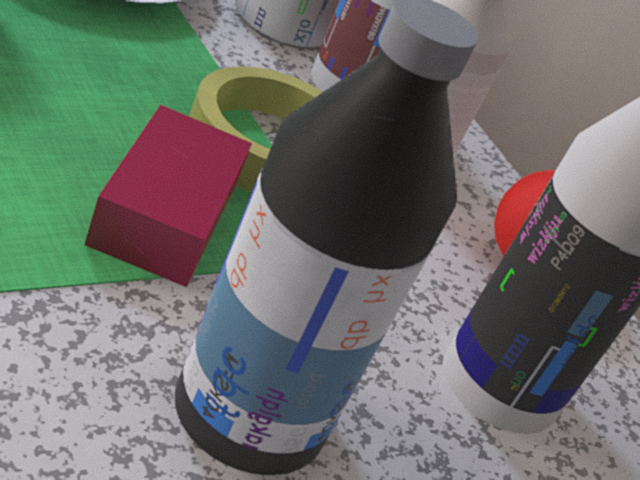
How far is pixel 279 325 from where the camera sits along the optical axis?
0.383m

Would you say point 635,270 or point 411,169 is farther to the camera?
point 635,270

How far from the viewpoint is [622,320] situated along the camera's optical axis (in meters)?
0.468

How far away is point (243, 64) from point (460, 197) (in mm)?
165

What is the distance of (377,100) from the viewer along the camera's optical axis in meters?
0.347

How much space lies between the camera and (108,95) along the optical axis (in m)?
0.599

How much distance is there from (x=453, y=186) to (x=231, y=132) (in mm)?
223

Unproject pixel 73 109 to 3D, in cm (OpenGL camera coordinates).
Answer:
(-13.5, 7.1, -57.7)

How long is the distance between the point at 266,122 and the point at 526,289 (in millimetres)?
231

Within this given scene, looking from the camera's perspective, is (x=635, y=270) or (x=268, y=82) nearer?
(x=635, y=270)

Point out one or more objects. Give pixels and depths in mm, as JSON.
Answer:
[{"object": "block", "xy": [168, 195], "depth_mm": 498}]

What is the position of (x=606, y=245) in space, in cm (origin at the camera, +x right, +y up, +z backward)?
(11.9, -0.2, -43.8)

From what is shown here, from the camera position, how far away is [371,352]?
40.6 centimetres

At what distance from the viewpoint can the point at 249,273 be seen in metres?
0.384

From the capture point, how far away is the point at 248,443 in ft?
1.376

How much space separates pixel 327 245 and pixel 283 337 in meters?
0.046

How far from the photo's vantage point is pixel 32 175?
1.713ft

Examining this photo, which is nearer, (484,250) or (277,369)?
(277,369)
